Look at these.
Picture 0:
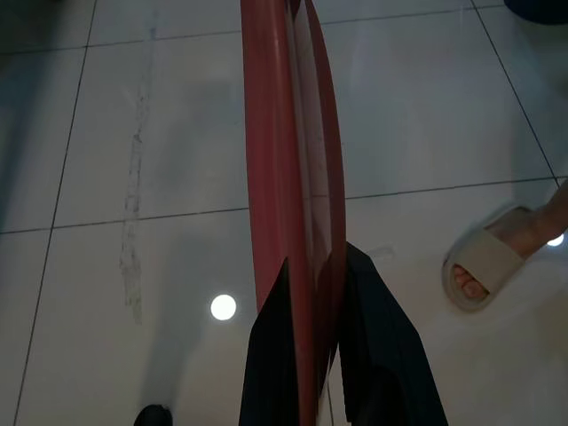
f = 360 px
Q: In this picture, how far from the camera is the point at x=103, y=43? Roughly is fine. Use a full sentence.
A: In this image, the depth of the point at x=103, y=43 is roughly 1.04 m.
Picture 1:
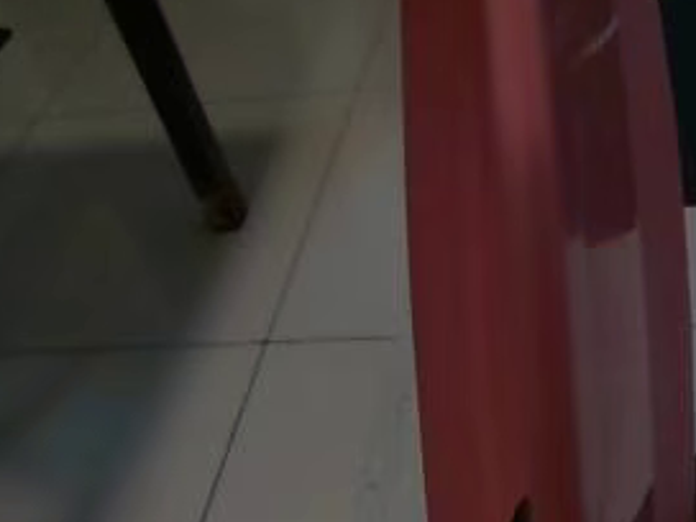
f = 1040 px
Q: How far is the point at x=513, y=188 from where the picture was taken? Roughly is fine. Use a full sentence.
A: Relative to the camera, the point at x=513, y=188 sits at a depth of 0.06 m.
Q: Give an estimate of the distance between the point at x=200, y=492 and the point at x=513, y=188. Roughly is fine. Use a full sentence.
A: Measured in 3D, the distance from the point at x=200, y=492 to the point at x=513, y=188 is 1.10 m.
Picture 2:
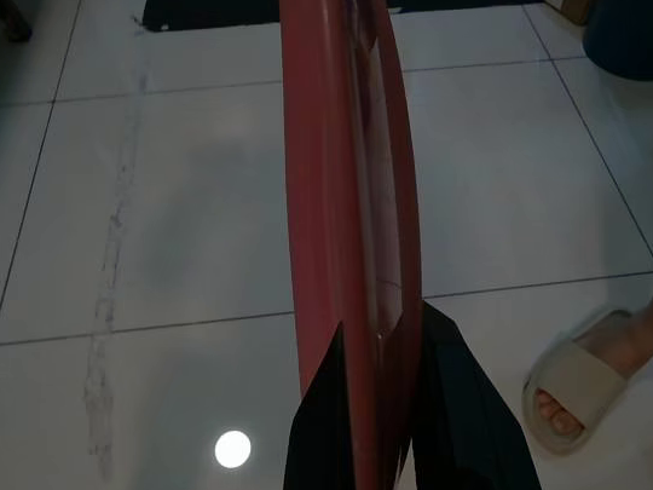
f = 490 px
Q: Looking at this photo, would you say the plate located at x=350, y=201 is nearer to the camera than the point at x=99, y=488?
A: yep
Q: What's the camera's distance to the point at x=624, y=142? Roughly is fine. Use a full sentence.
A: The point at x=624, y=142 sits 0.97 m from the camera.
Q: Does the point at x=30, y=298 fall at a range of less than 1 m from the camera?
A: yep
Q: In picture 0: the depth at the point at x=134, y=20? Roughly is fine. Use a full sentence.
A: The range from the camera to the point at x=134, y=20 is 1.07 m.
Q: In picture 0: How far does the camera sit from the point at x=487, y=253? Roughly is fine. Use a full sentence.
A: As far as I can tell, the point at x=487, y=253 is 0.69 m from the camera.
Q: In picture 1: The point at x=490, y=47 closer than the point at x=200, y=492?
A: yep
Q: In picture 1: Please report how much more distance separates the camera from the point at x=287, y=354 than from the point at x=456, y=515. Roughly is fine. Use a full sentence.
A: The depth of the point at x=287, y=354 minus the depth of the point at x=456, y=515 comes out to 1.07 m.
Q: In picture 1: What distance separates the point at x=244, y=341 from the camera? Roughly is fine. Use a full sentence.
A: The range from the camera to the point at x=244, y=341 is 1.28 m.
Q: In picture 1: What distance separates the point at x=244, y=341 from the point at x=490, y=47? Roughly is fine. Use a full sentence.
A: The point at x=244, y=341 and the point at x=490, y=47 are 1.23 m apart.
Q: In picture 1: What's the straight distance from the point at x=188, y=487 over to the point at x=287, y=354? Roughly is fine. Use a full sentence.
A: The estimated distance from the point at x=287, y=354 to the point at x=188, y=487 is 0.20 m.
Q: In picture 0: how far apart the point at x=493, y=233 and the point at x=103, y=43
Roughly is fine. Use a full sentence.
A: The estimated distance from the point at x=103, y=43 to the point at x=493, y=233 is 1.12 m.
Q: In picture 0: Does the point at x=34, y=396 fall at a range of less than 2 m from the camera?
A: yep
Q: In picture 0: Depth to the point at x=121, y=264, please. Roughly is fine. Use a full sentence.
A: Measured from the camera, the point at x=121, y=264 is 0.77 m away.
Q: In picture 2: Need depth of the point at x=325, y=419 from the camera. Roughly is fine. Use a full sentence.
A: The camera sees the point at x=325, y=419 at a depth of 0.07 m.
